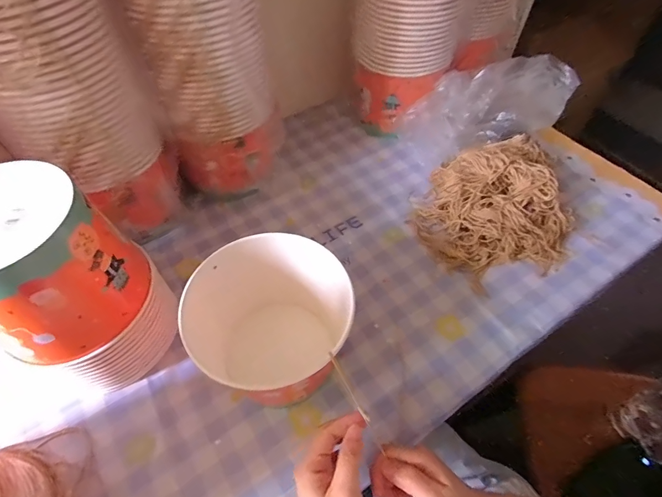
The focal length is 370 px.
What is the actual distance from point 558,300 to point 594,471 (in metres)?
0.410

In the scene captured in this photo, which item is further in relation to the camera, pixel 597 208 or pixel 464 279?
pixel 597 208

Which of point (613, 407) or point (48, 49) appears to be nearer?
point (48, 49)

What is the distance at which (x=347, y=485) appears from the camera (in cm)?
29.8

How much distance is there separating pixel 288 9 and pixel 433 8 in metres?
0.306

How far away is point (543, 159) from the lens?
615 millimetres

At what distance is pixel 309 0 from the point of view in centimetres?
68.8

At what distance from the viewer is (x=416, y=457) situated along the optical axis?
0.340m

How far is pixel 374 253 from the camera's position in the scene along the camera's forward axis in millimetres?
555

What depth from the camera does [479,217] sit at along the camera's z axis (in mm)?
543

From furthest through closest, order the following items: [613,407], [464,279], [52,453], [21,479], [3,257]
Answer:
[613,407], [464,279], [52,453], [21,479], [3,257]

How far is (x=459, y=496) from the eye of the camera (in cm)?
32.6

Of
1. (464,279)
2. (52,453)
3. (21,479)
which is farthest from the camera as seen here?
(464,279)

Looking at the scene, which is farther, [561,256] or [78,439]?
[561,256]

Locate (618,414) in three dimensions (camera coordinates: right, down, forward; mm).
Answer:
(519, 299, 688)

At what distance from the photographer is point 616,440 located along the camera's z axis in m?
0.683

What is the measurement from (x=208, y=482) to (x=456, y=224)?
0.452 meters

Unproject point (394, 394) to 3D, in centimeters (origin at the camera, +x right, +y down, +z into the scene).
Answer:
(7.4, 17.0, 43.8)

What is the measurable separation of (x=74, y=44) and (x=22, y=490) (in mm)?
412

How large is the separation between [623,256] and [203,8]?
25.83 inches

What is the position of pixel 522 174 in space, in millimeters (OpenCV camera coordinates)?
(281, -109, 554)

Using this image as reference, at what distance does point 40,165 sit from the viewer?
1.098 ft

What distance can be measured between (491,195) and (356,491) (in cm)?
43.2
